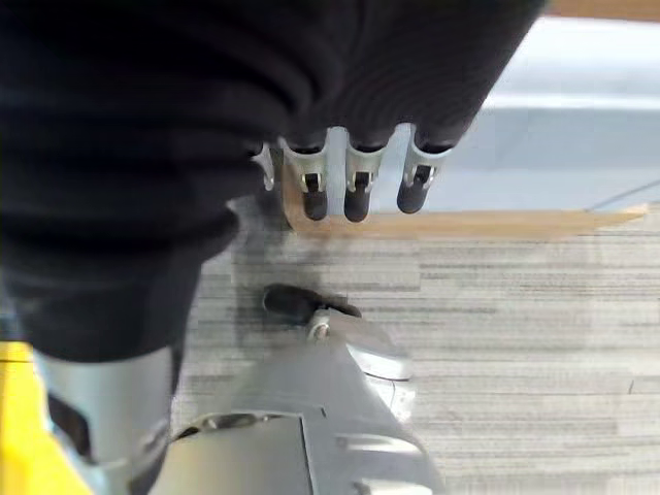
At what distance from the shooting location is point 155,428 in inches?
4.00

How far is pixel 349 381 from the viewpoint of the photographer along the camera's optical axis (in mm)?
225

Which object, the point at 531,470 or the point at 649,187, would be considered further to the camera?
the point at 531,470

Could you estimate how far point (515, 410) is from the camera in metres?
0.627

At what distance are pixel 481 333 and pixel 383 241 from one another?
10.24 inches

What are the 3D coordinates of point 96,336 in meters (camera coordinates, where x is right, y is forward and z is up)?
(-0.051, 0.076, -0.017)

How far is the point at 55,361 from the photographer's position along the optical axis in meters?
0.078

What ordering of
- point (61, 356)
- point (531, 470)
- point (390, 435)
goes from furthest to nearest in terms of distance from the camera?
point (531, 470), point (390, 435), point (61, 356)

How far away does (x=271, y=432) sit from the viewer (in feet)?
0.521

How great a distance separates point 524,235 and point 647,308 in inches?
11.29

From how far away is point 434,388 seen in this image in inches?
25.04

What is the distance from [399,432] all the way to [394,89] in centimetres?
15.6

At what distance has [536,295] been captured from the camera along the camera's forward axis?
24.97 inches

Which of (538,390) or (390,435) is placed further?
(538,390)

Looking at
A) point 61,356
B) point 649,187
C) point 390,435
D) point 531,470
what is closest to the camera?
point 61,356

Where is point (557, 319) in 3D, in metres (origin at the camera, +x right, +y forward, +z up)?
(0.468, 0.628, -0.108)

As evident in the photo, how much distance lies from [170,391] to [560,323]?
740 mm

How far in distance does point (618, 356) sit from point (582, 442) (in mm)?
179

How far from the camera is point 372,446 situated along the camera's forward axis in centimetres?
14.9

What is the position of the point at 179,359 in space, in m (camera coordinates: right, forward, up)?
(-0.042, 0.102, -0.030)

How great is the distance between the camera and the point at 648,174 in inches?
11.02

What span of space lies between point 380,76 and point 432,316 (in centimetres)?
62.8

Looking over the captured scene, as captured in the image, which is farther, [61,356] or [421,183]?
[421,183]
